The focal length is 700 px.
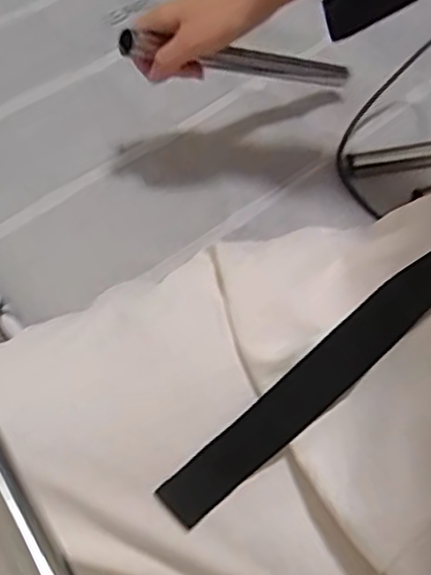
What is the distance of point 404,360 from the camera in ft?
1.300

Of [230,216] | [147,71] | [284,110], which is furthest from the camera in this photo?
[284,110]

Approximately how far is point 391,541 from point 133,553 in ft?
0.533

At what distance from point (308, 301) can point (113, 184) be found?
0.269m

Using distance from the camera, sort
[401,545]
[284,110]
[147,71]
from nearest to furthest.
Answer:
[401,545] < [147,71] < [284,110]

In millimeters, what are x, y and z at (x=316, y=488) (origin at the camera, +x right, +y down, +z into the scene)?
(59, 116, 402)

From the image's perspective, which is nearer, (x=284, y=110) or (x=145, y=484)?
(x=145, y=484)

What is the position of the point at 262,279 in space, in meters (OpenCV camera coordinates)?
(0.031, -0.005, 0.464)

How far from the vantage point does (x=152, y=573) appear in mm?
438

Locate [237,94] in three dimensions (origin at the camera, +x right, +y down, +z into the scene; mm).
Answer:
(22, -196, 715)

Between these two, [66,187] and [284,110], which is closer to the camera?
[66,187]

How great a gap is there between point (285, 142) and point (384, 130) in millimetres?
106

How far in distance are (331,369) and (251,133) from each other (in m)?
0.341

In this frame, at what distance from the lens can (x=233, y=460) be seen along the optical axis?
0.424 meters

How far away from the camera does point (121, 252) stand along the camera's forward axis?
1.953ft

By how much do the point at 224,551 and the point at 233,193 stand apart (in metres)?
0.329

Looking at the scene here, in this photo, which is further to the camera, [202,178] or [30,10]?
[30,10]

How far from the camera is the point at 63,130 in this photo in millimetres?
673

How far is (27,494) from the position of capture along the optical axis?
0.435 m

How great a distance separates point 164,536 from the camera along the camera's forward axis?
430 millimetres

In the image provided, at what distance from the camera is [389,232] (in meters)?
0.448

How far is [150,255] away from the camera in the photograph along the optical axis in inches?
23.53

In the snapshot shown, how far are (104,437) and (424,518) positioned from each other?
7.47 inches
